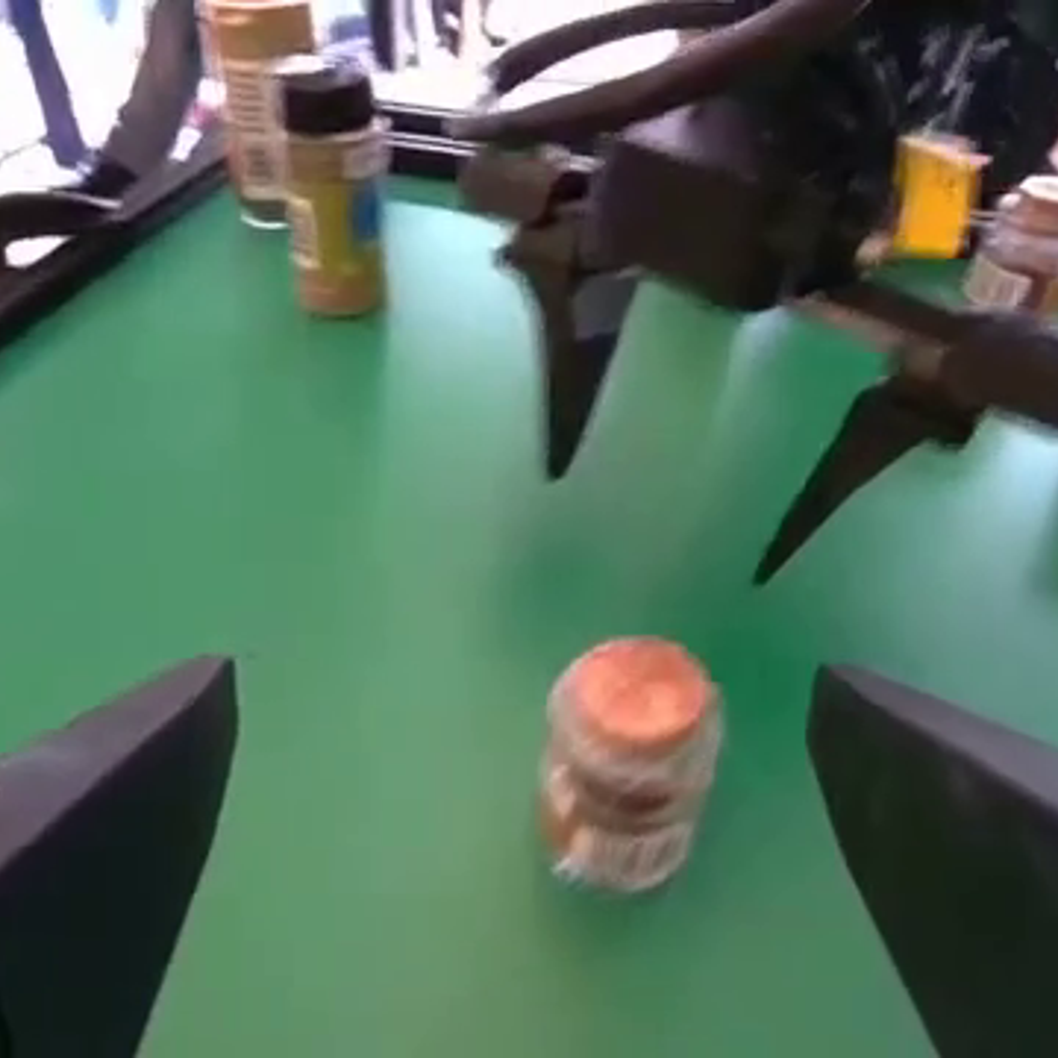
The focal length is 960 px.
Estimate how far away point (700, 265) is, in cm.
21.1
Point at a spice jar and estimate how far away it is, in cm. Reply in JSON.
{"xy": [636, 709], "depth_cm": 20.2}
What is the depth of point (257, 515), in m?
0.346
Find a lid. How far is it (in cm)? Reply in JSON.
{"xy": [327, 101], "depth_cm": 38.7}
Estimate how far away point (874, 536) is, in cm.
33.1
